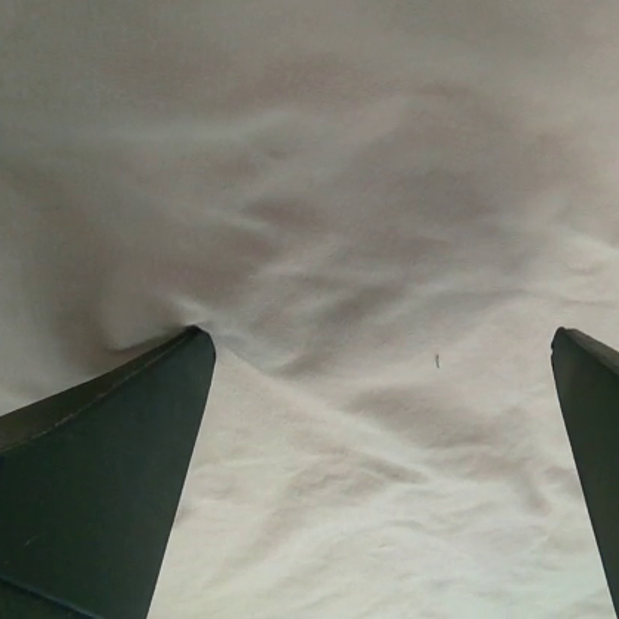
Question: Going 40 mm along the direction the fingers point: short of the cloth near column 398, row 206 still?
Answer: no

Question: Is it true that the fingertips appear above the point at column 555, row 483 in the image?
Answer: yes

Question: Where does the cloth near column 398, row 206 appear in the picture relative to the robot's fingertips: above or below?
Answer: above

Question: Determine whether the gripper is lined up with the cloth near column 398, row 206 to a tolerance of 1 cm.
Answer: no

